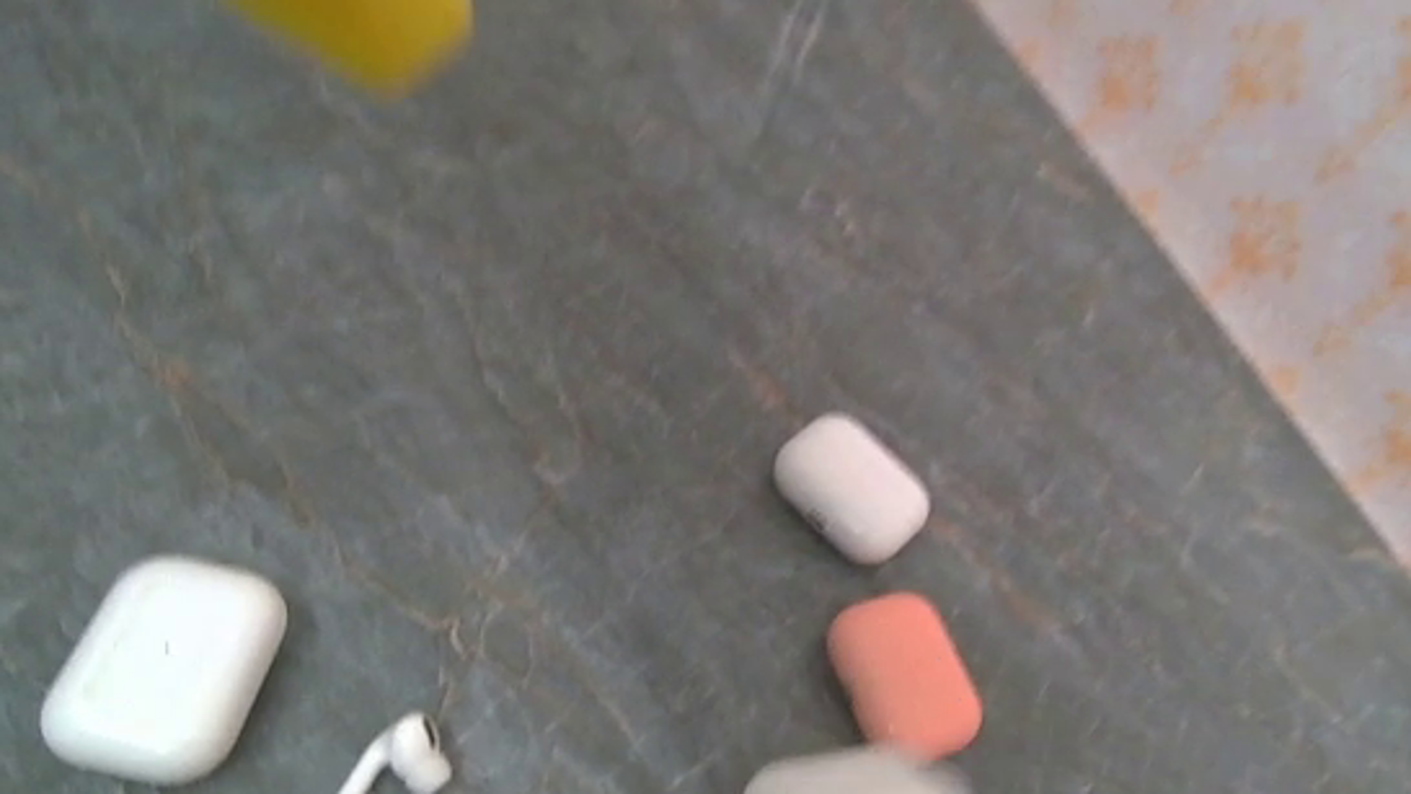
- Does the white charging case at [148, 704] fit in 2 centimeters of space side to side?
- No.
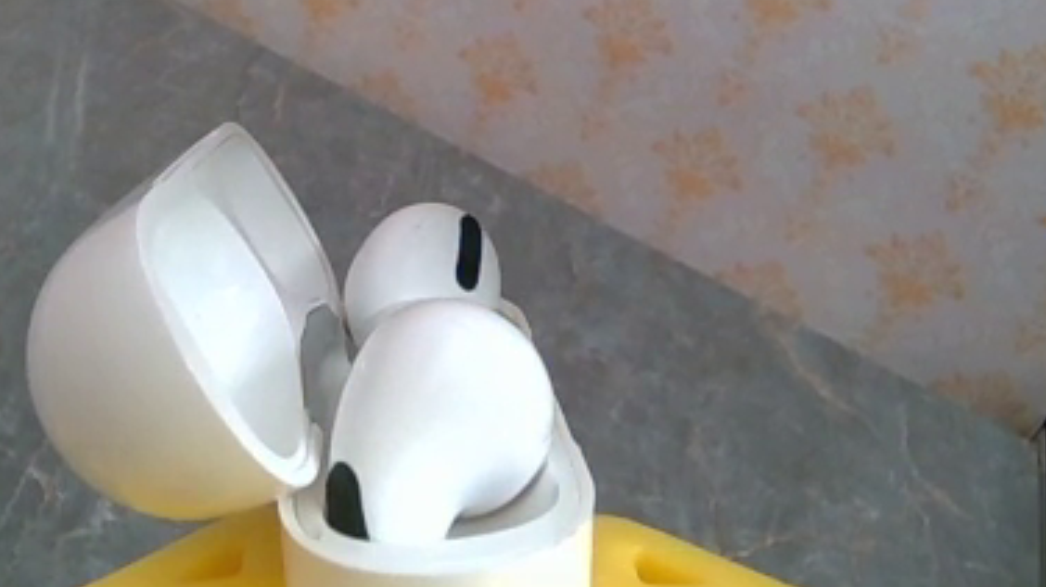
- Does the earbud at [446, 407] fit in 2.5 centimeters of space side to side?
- Yes.
